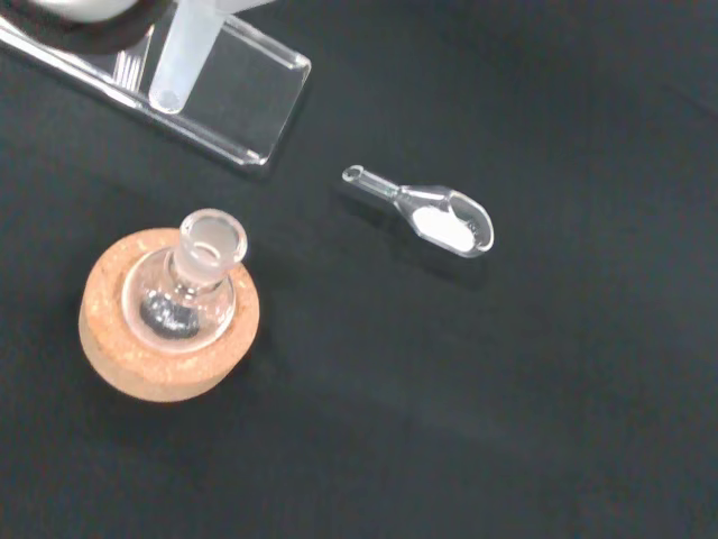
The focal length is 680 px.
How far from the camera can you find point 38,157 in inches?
13.79

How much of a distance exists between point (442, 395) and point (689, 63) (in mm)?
497

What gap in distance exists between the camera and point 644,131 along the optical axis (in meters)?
0.606

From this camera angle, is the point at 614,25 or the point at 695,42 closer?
the point at 614,25

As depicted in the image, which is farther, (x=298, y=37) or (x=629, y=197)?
(x=629, y=197)

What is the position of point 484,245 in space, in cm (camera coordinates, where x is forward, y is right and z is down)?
(44.6, 7.9, -1.6)

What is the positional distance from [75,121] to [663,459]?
1.354 ft

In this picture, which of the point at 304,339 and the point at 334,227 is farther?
the point at 334,227

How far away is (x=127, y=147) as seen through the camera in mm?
375

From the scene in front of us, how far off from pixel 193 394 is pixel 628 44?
54.4 centimetres

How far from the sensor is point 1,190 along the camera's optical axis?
33.5 cm

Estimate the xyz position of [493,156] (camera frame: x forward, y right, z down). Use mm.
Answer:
(505, 96, -84)

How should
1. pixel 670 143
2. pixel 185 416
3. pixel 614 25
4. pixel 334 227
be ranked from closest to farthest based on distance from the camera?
1. pixel 185 416
2. pixel 334 227
3. pixel 670 143
4. pixel 614 25

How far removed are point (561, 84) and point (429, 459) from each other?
14.04 inches

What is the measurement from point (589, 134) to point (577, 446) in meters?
0.270

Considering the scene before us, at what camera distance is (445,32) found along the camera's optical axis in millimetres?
542

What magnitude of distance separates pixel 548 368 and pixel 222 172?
237 mm

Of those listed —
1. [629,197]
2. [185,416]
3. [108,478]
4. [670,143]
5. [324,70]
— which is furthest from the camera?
[670,143]

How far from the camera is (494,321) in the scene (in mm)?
438

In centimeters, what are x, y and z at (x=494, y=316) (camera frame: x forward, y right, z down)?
(44.0, 8.5, 2.9)

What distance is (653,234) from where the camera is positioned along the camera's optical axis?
54.9cm

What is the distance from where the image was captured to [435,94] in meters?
0.506

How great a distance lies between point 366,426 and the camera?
36.7 cm
